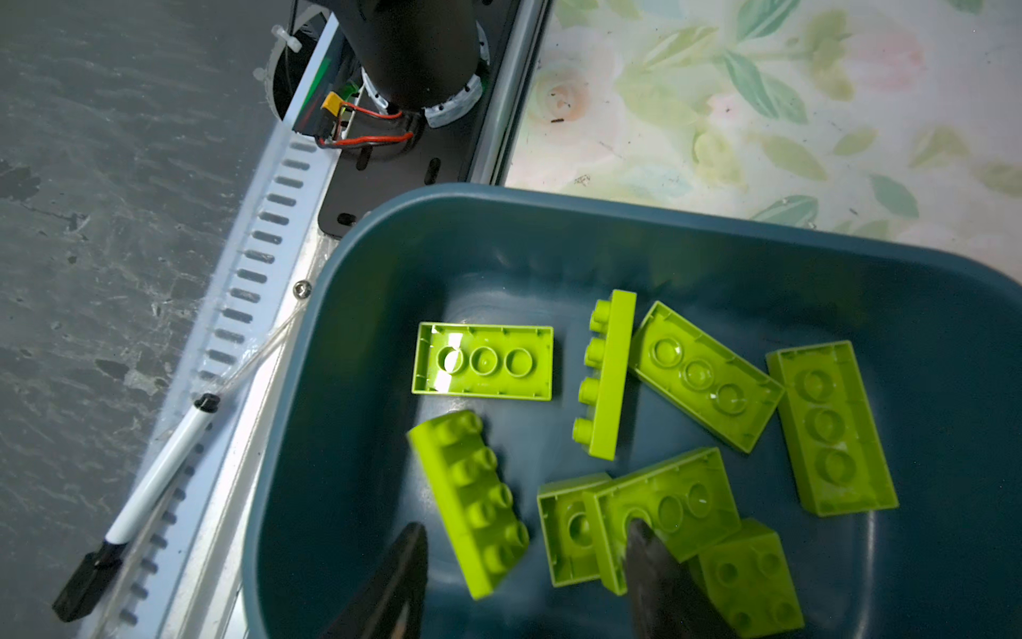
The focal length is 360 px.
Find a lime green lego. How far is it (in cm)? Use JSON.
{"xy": [839, 464], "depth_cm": 15.1}
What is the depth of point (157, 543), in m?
0.178
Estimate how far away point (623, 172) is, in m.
0.195
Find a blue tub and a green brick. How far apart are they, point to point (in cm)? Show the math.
Blue tub: at (455, 254), depth: about 16.4 cm
Green brick: at (729, 395), depth: about 15.7 cm
Gap across the image: about 13.4 cm
Depth gap = 16.4 - 15.7 = 0.7 cm
Straight-line distance = sqrt(gap across the image^2 + depth gap^2) = sqrt(13.4^2 + 0.7^2) = 13.4 cm
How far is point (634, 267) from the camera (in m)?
0.149
